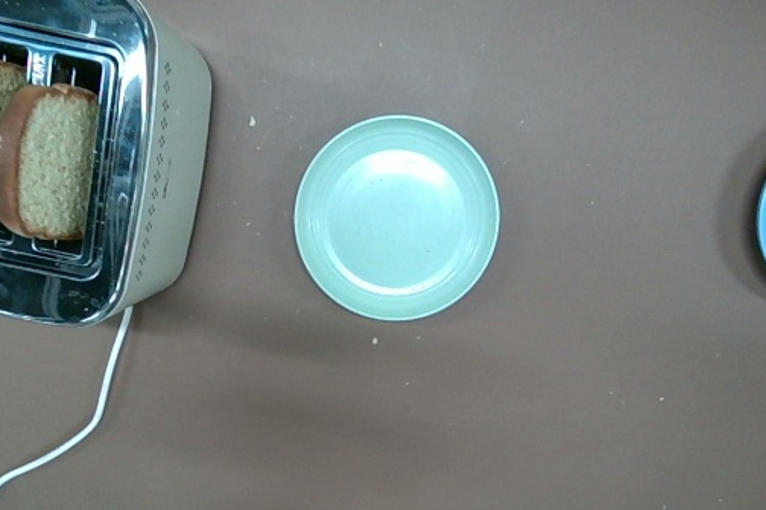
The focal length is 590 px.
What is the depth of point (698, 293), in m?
0.60
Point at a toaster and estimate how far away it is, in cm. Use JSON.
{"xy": [161, 140], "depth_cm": 44.7}
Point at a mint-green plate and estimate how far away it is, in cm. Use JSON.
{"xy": [397, 214], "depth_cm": 58.8}
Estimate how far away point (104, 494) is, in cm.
66.7
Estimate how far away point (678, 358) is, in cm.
61.7
